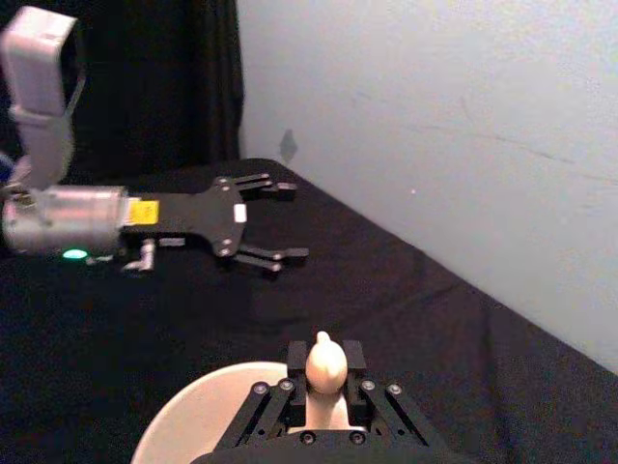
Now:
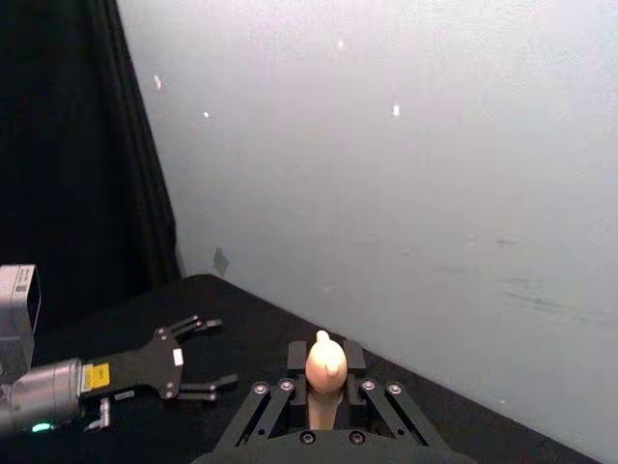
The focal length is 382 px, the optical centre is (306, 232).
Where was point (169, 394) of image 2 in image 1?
[225, 252]
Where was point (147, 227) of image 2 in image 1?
[214, 95]
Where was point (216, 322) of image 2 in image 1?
[290, 186]
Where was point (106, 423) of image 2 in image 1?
[148, 267]
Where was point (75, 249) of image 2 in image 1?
[137, 103]
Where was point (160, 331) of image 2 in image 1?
[222, 180]
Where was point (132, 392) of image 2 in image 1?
[182, 241]
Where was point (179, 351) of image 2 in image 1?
[242, 207]
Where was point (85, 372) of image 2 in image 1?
[130, 205]
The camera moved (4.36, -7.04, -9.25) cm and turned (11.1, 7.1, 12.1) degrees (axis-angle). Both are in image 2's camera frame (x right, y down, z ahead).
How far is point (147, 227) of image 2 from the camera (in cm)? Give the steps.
Match in image 1: (214, 95)
Lens distortion: small
Corrected for the turn = (214, 95) rotated by (-11.1, -7.1, -12.1) degrees = (148, 196)
Disparity in y = 196 - 227 = -31 px
Pixels from centre = 196 - 232 = -36 px
Depth = (focal length * move down - pixels from centre * move ahead) / disparity = (382 * (-7.04) - (-36) * (-9.25)) / (-31) = (-2689.28 - 333) / (-31) = -3022.28 / (-31) = 97.5 cm
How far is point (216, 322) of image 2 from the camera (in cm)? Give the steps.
Match in image 1: (290, 186)
Lens distortion: small
Corrected for the turn = (290, 186) rotated by (-11.1, -7.1, -12.1) degrees = (241, 269)
Disparity in y = 269 - 322 = -53 px
Pixels from centre = 269 - 232 = 37 px
Depth = (focal length * move down - pixels from centre * move ahead) / disparity = (382 * (-7.04) - 37 * (-9.25)) / (-53) = (-2689.28 - (-342.25)) / (-53) = -2347.03 / (-53) = 44.3 cm
